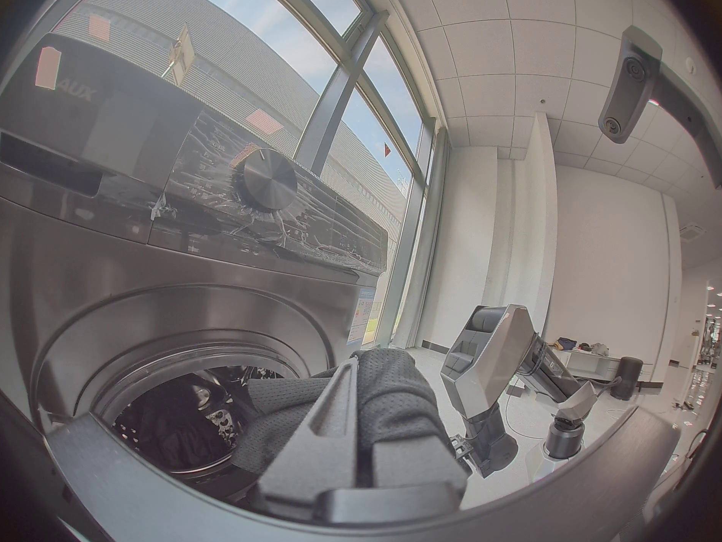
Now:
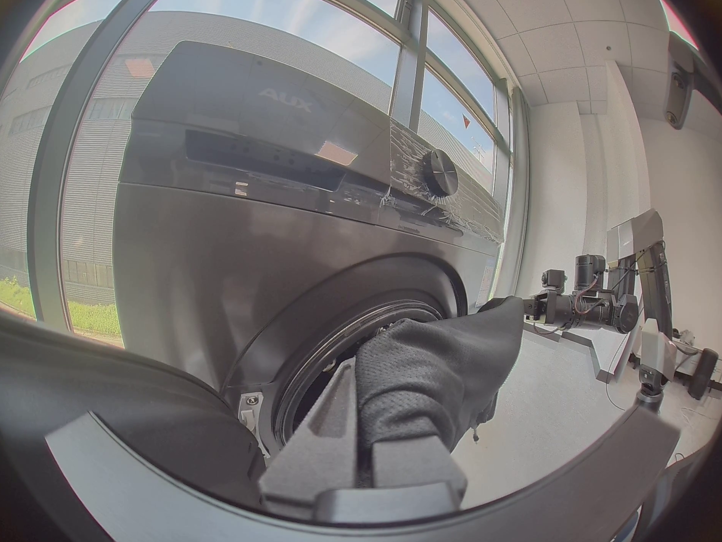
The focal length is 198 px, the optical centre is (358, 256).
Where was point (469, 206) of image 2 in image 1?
[324, 227]
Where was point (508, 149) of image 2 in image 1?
[424, 182]
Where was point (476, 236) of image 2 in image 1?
[335, 264]
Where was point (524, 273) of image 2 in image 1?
[430, 300]
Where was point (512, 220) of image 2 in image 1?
[420, 248]
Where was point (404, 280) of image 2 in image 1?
[209, 317]
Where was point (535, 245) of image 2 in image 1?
[441, 272]
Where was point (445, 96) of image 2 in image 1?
[370, 122]
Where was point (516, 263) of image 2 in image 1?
[421, 288]
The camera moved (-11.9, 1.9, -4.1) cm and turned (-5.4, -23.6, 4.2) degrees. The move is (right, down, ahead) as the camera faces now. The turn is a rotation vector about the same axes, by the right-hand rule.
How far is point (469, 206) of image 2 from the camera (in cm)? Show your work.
Same point in image 1: (324, 227)
Lens distortion: too large to triangulate
Depth ≈ 28.8 cm
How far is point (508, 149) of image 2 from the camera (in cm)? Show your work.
Same point in image 1: (424, 182)
Lens distortion: too large to triangulate
Depth ≈ 164.0 cm
